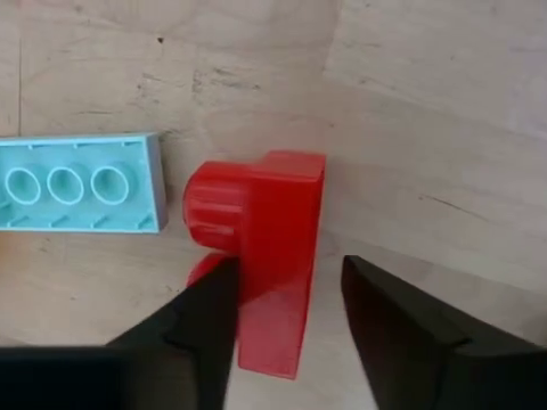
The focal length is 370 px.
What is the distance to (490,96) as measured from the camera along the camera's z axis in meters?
0.11

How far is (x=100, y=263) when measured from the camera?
139 millimetres

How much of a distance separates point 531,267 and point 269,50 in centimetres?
10.7

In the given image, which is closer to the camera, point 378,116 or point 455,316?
point 455,316

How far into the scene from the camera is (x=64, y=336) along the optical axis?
0.15m

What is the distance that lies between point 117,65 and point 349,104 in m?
0.07

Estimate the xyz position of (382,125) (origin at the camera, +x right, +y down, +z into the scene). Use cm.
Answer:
(3.2, -2.4, 11.1)

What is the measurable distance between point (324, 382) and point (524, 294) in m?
0.08

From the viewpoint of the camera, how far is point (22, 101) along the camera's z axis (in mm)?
120

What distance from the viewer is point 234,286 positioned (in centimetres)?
9.0

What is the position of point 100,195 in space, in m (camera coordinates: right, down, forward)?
(-0.054, -0.003, 0.113)

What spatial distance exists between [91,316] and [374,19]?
0.15 meters

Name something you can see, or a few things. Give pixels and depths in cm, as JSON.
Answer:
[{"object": "pale teal block", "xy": [65, 183], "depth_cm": 11.5}, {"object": "red block", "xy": [269, 256], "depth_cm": 9.4}]

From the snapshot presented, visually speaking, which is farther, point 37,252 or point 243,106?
point 37,252

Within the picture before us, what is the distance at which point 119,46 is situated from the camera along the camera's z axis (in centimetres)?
11.1

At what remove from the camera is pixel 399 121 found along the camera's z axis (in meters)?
0.11

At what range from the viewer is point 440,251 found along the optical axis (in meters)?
0.12

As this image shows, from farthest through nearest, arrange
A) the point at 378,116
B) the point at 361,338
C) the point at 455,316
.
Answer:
1. the point at 378,116
2. the point at 361,338
3. the point at 455,316
